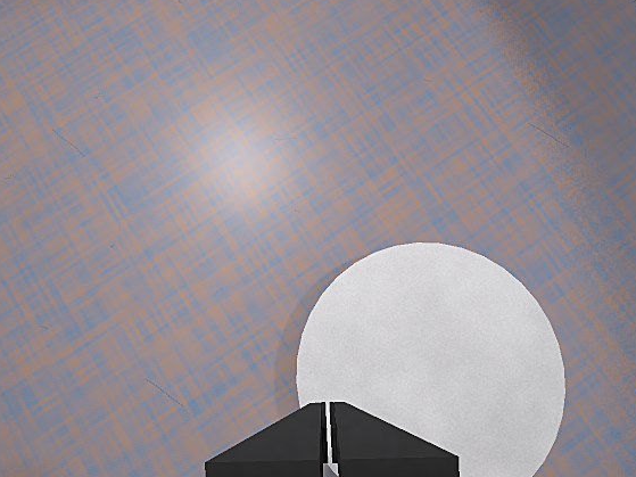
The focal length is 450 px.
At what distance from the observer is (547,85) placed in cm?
20.0

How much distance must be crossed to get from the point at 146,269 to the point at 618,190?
0.645 feet

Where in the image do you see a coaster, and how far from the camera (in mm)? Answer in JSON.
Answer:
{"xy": [440, 358], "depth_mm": 176}

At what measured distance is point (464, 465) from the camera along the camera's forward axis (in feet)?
0.558

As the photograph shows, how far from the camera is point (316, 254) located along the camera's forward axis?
0.185 metres

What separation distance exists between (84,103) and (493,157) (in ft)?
0.577

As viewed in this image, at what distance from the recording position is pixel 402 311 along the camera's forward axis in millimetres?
178

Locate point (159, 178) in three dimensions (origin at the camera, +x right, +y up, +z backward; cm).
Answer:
(-6.7, 2.5, -18.8)

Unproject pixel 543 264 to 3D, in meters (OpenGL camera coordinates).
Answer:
(0.090, -0.011, -0.187)

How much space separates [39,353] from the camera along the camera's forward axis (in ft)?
0.575

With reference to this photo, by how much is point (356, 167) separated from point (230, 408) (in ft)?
0.357

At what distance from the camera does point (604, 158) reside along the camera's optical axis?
195mm

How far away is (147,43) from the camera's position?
0.649 ft

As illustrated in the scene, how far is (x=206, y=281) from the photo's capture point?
18.2 centimetres
